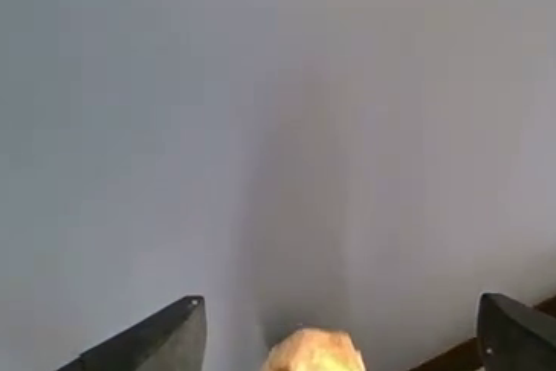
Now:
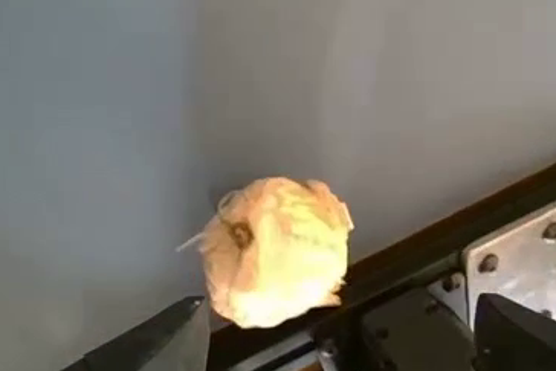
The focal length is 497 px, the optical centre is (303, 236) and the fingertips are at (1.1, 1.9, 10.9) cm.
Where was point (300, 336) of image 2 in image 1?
out of view
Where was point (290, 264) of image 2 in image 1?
out of view
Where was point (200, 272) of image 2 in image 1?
out of view
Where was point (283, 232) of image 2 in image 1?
out of view
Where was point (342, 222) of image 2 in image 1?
[357, 367]
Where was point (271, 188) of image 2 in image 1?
[305, 342]
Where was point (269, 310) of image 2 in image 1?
out of view
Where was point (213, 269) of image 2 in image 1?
out of view
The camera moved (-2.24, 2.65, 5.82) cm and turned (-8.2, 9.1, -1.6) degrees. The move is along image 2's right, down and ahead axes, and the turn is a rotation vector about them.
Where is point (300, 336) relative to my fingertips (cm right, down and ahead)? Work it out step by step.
Match in image 1: out of view, so can't triangulate
Depth by eye: about 18.6 cm
Right of the camera = (x - centre x) * depth / focal length = (300 - 303) * 18.6 / 497 = -0.1 cm
Down from the camera = (y - centre y) * depth / focal length = (336 - 236) * 18.6 / 497 = 3.7 cm
From the fingertips = (right, down, depth) - fingertips = (-0.1, 3.7, 18.6) - (1.1, 1.9, 10.9) = (-1.2, 1.8, 7.7) cm
Between the fingers? no
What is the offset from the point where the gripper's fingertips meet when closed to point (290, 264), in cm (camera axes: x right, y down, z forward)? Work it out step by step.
Match in image 1: out of view, so can't triangulate
Depth by eye: about 13.6 cm
Right of the camera = (x - centre x) * depth / focal length = (290 - 303) * 13.6 / 497 = -0.4 cm
Down from the camera = (y - centre y) * depth / focal length = (264 - 236) * 13.6 / 497 = 0.8 cm
From the fingertips = (right, down, depth) - fingertips = (-0.4, 0.8, 13.6) - (1.1, 1.9, 10.9) = (-1.5, -1.1, 2.7) cm
Between the fingers? no
